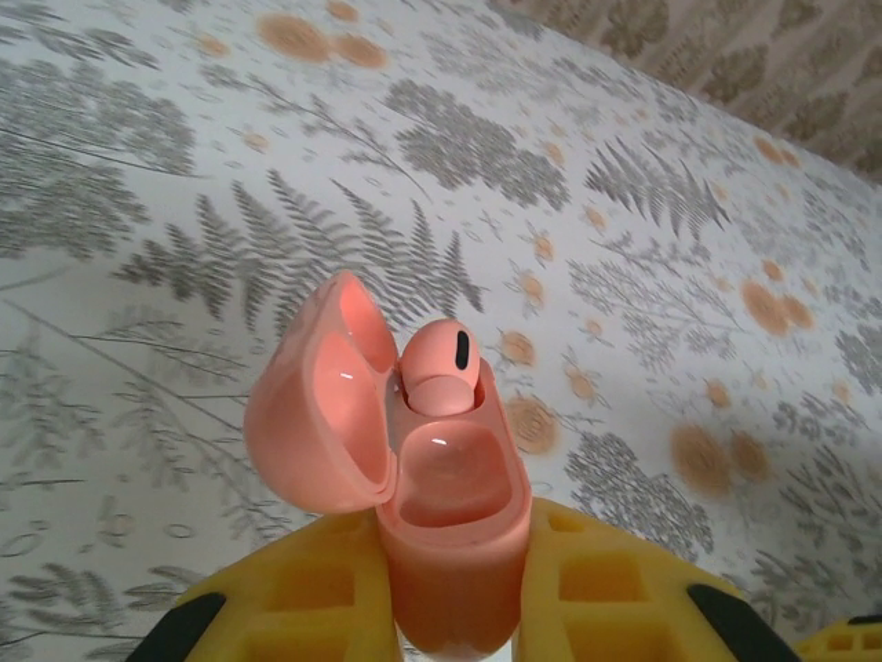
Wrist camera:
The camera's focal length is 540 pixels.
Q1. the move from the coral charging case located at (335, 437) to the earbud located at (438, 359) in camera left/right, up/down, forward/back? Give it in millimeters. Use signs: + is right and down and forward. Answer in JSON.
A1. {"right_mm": 11, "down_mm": -7, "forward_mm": 32}

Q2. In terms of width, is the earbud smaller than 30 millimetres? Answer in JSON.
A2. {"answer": true}

